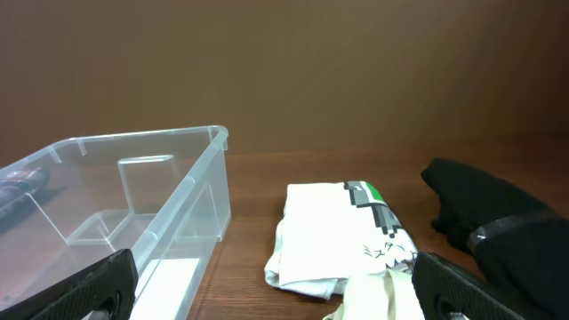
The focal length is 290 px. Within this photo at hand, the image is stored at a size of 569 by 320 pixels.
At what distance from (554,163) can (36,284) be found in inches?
30.88

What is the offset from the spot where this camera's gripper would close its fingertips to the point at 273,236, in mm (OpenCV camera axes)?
(-11, 70, 297)

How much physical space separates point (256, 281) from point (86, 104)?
1.847 feet

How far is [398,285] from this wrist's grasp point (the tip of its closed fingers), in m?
0.23

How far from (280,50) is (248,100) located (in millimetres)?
119

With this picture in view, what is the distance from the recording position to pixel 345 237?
32.6 cm

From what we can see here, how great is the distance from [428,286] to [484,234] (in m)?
0.23

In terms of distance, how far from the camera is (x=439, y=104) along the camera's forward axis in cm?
56.5

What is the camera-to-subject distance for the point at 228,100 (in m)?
0.60

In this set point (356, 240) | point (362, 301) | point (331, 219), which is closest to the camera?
point (362, 301)

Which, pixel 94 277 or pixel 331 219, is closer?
pixel 94 277

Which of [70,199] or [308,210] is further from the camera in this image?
[70,199]

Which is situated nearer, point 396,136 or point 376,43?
point 376,43

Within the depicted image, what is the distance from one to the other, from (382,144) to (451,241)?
0.30 metres

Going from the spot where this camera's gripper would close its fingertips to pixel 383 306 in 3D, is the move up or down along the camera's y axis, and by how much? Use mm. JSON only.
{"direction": "down", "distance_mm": 101}

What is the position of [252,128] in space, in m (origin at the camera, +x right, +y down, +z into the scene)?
(-0.062, -0.066, 0.621)

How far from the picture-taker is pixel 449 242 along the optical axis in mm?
345

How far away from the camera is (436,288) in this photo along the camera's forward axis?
0.08 meters

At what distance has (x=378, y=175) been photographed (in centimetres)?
50.5

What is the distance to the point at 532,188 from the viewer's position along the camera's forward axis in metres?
0.42

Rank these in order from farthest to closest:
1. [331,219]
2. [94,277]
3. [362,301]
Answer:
[331,219] > [362,301] > [94,277]

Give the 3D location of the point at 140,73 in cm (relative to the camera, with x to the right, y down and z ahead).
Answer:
(-29.0, -17.5, 58.6)

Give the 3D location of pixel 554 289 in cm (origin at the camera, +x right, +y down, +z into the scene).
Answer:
(20.5, 9.8, 21.5)

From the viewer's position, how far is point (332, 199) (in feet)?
1.29

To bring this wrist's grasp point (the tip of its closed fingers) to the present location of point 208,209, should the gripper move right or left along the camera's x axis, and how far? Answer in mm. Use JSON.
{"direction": "left", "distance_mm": 88}

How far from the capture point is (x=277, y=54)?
0.55 metres

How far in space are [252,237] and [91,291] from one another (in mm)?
330
